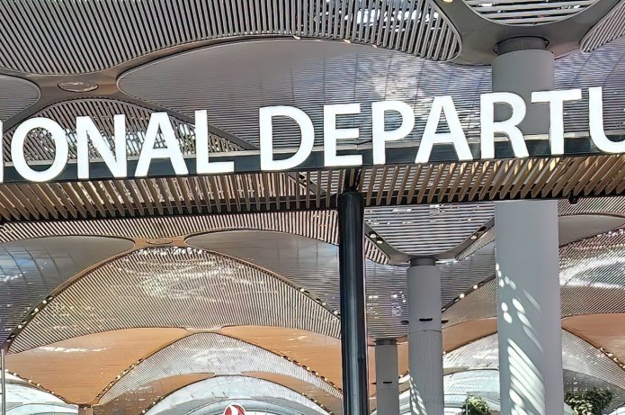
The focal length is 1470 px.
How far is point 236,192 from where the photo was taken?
15.3 m

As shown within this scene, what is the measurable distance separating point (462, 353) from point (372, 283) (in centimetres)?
1596

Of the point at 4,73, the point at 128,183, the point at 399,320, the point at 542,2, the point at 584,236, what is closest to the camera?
the point at 128,183

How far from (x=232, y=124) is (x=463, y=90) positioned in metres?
4.24

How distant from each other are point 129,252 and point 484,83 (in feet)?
48.1

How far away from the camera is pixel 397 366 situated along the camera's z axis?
46.2 meters

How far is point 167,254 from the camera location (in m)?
38.2

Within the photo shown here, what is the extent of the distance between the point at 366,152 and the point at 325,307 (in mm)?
28062

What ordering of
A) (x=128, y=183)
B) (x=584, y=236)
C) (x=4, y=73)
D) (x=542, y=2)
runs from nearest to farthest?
(x=128, y=183), (x=542, y=2), (x=4, y=73), (x=584, y=236)

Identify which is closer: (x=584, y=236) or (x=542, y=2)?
(x=542, y=2)

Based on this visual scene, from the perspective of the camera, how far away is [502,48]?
816 inches

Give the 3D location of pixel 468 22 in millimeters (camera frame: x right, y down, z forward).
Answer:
(2058, -2448, 19977)

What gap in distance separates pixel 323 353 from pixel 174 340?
5279 mm

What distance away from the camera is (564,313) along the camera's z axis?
1766 inches

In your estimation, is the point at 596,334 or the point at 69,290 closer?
the point at 69,290

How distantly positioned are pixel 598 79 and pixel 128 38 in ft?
29.2

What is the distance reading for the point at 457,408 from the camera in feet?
250

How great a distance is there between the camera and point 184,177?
14208 mm

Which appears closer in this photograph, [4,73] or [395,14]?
[395,14]

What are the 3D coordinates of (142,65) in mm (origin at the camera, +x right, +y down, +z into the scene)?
(-2798, -2340, 24180)

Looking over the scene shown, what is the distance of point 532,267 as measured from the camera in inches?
823

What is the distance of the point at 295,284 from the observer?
39.7 meters

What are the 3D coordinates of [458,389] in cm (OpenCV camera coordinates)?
(705, 883, 7172)
